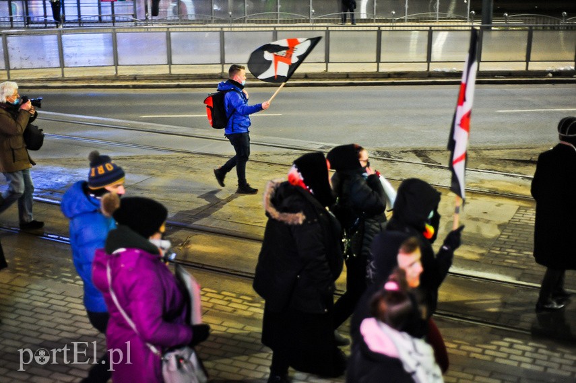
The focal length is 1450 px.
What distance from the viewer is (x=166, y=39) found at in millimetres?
44187

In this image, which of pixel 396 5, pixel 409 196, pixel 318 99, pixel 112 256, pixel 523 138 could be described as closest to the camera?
pixel 112 256

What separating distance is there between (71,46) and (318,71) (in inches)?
300

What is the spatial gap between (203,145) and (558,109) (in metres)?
10.4

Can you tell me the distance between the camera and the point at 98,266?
7.81m

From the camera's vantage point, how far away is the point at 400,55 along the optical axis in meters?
44.6

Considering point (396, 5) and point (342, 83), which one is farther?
point (396, 5)

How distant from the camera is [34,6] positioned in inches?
2406

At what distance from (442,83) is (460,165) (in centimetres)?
3329

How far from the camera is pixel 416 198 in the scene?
9.01m

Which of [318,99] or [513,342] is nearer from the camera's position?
[513,342]

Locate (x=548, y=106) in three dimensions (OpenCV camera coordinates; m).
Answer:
(6.07, -1.99, 33.69)

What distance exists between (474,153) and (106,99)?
14.7 meters

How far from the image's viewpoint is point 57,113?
3197 cm

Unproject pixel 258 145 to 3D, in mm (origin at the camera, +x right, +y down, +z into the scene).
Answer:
(-520, -804, 25406)

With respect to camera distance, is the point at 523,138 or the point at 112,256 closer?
the point at 112,256

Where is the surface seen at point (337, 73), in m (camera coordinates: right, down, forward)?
(1.51, -3.59, 43.84)

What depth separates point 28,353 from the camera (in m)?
11.3

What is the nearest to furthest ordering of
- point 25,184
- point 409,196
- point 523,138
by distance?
point 409,196
point 25,184
point 523,138

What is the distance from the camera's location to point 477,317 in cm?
1264

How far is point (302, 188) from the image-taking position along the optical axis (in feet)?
31.6

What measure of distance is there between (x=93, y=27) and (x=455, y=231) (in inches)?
1469

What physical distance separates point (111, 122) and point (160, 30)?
49.3ft
